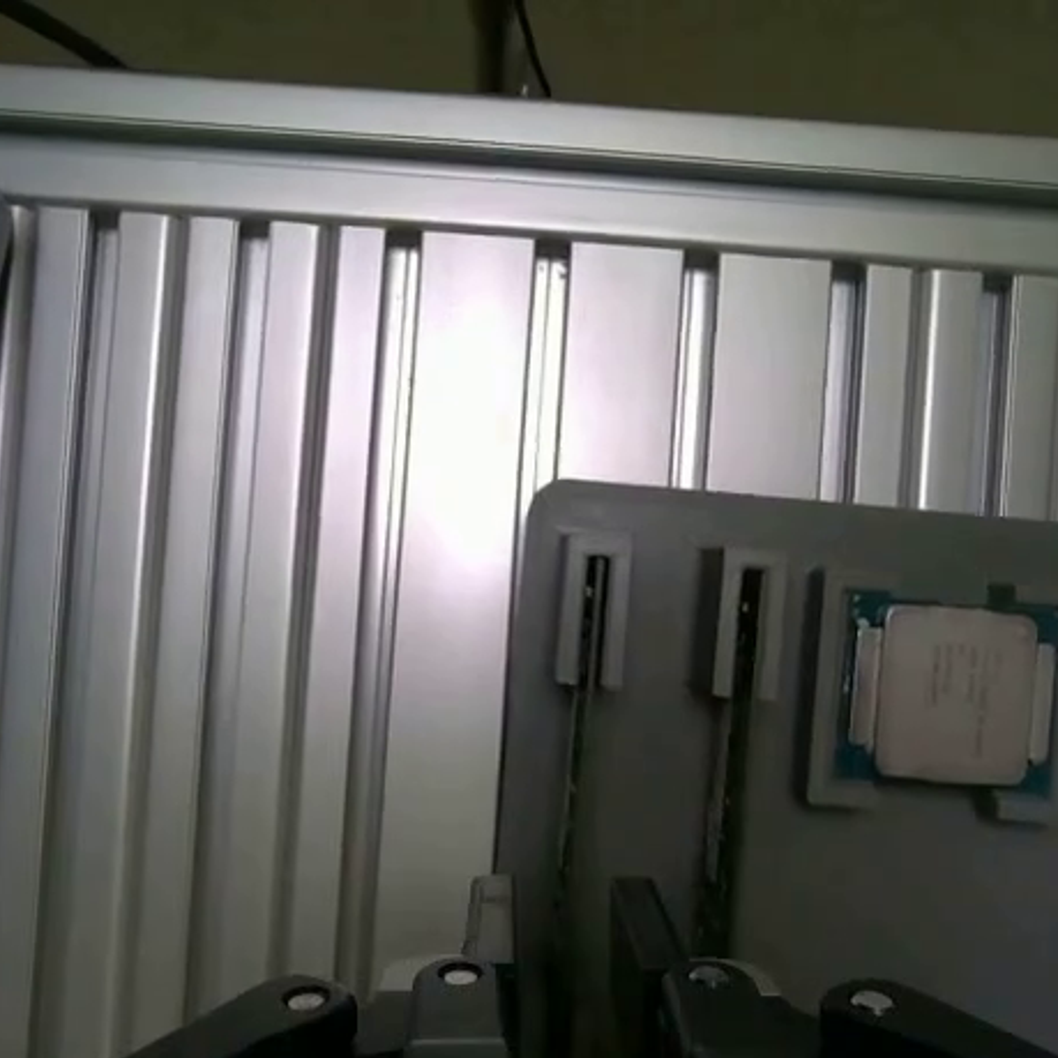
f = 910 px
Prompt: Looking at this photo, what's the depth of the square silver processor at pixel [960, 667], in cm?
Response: roughly 21.7 centimeters

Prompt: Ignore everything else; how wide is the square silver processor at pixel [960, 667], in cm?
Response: roughly 3.9 centimeters

